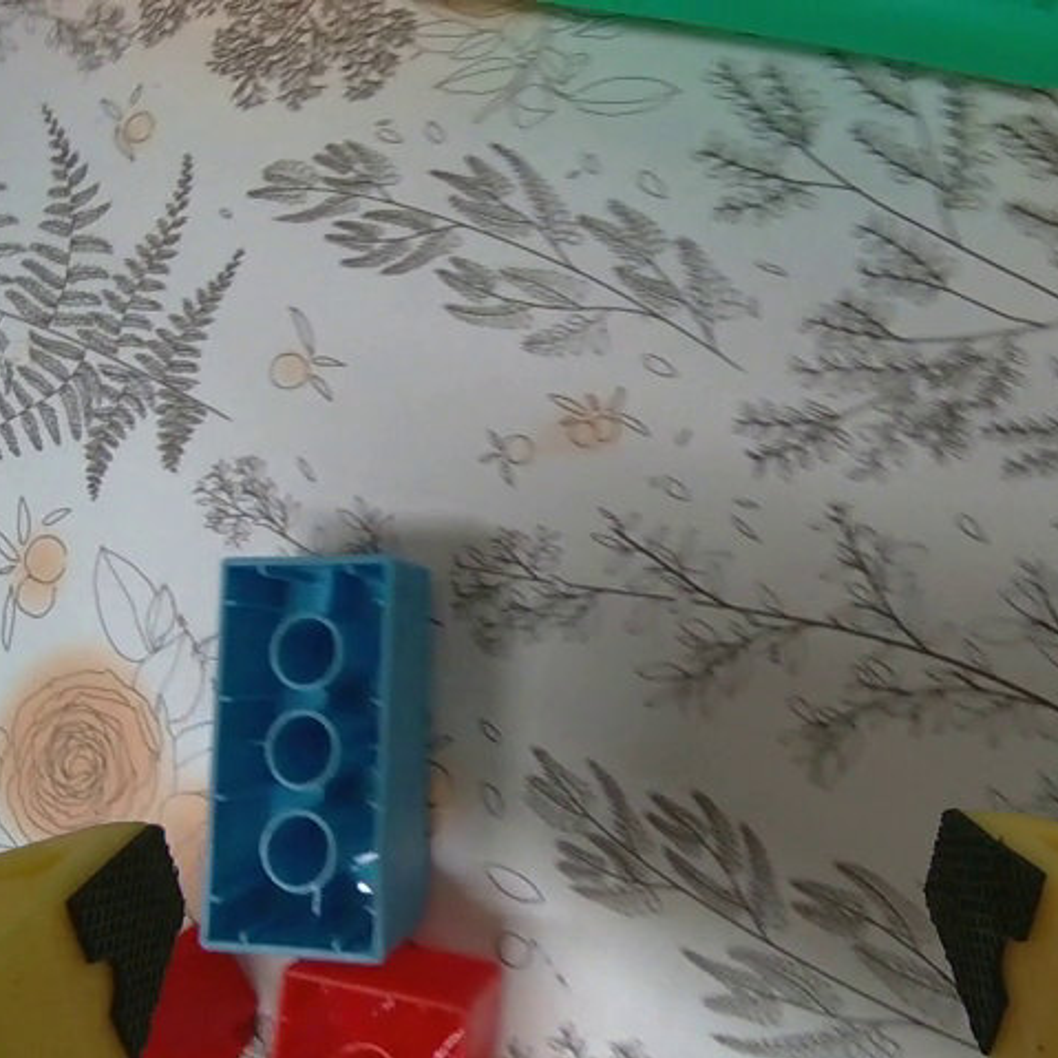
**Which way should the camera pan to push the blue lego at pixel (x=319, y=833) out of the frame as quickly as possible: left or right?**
right

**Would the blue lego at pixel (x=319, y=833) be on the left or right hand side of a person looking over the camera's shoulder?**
left

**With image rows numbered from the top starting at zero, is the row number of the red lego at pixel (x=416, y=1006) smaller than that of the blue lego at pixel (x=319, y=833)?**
no

